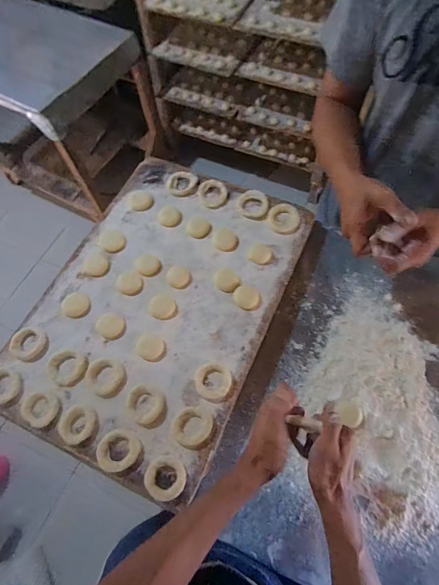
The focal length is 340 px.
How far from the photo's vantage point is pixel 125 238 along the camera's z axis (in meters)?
0.703

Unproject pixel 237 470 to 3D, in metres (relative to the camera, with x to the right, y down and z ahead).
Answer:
(0.023, 0.223, 0.409)

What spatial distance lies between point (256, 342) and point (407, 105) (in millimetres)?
454

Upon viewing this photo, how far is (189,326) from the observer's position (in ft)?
2.002

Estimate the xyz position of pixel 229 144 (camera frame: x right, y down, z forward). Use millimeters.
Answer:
(54, -798, 1892)

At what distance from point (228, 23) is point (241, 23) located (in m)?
0.059

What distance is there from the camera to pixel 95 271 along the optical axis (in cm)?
67.5

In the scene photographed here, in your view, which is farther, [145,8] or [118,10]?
[118,10]

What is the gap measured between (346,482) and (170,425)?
27.1 cm

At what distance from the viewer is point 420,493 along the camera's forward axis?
49.3 centimetres

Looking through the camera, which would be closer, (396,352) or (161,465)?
(161,465)

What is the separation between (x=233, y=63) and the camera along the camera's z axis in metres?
1.575

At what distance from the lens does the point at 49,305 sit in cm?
64.6

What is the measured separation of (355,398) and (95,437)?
1.418ft

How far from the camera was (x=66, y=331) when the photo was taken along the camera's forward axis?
2.026ft

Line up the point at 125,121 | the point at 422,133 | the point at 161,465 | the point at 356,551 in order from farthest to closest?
the point at 125,121 → the point at 422,133 → the point at 161,465 → the point at 356,551

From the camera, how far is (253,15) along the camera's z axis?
4.608ft

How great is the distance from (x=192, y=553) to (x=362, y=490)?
0.288 metres

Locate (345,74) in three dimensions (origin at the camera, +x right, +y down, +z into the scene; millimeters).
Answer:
(222, -381, 616)

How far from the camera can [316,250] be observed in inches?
28.90

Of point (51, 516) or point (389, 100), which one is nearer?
point (389, 100)

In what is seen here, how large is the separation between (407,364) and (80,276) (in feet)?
2.076

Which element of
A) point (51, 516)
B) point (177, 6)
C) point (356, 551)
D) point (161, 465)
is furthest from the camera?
point (177, 6)
